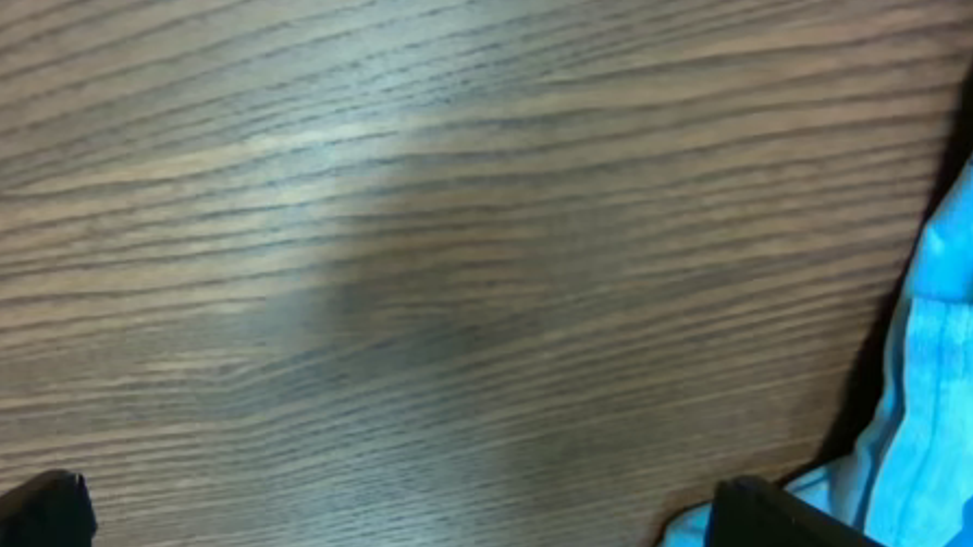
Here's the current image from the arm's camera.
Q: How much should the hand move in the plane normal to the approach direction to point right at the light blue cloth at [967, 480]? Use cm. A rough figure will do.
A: Right: 17 centimetres / down: 8 centimetres.
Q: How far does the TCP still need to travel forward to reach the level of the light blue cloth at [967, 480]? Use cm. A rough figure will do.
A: About 9 centimetres.
